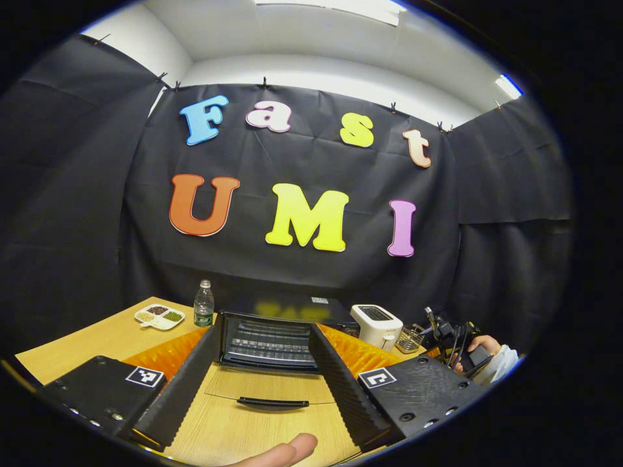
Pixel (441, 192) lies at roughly 95.0 cm from the camera.
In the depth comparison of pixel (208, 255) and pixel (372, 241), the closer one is pixel (208, 255).
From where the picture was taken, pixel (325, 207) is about 87.7 cm away.
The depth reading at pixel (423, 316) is 85.4 cm.
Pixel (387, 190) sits 93.5 cm from the camera.
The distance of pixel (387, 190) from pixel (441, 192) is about 34.9 cm.
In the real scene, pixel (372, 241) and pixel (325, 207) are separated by 26.3 cm, point to point.
